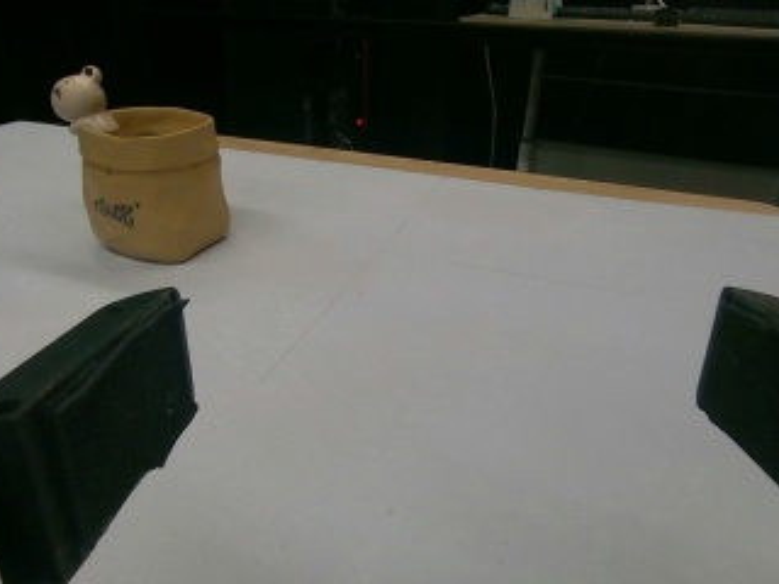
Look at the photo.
A gripper closing on the tan pouch-shaped pot needs an opening of about 8 centimeters.
